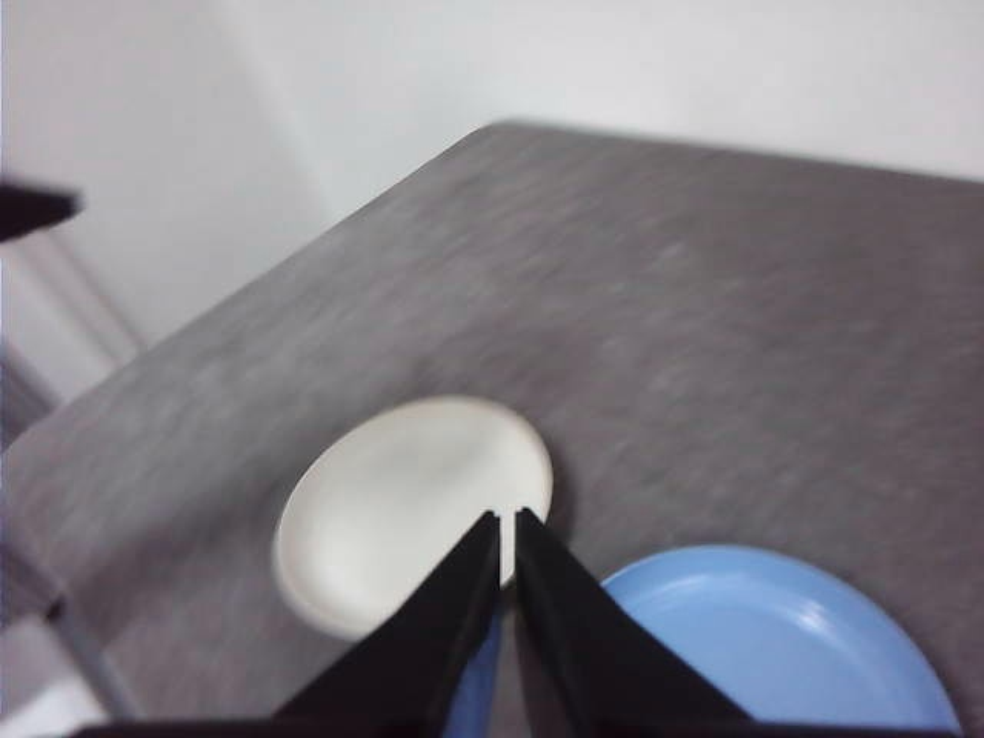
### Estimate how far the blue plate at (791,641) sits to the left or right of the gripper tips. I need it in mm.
155 right

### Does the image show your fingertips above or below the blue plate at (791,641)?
above

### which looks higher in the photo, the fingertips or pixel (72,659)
the fingertips

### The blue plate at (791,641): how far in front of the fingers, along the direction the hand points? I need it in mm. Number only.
193

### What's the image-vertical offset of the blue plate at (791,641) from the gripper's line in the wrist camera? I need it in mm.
204 down

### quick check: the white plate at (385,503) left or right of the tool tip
left

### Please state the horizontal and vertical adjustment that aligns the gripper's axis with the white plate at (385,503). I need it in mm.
89 left; 212 down

